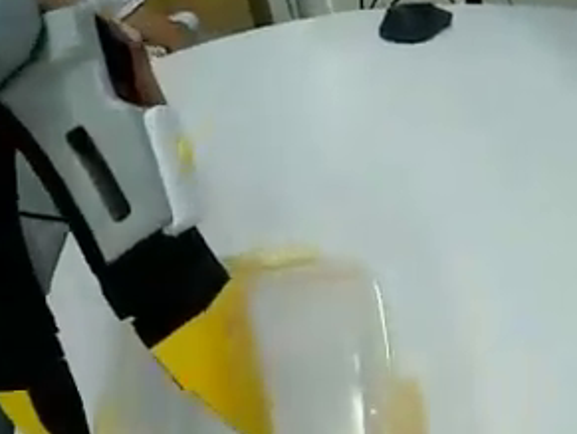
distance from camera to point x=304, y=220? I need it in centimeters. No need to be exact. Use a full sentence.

In this image, the depth of point x=304, y=220 is roughly 28 centimeters.

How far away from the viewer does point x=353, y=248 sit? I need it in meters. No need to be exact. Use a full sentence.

The distance from the camera to point x=353, y=248 is 0.25 meters.

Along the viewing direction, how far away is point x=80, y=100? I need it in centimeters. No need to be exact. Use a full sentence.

Point x=80, y=100 sits 9 centimeters from the camera.

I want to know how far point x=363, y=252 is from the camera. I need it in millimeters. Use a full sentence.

Point x=363, y=252 is at a depth of 252 millimeters.

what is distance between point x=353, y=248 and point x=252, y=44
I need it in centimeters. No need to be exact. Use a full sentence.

Point x=353, y=248 and point x=252, y=44 are 37 centimeters apart.

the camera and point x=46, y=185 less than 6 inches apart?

yep

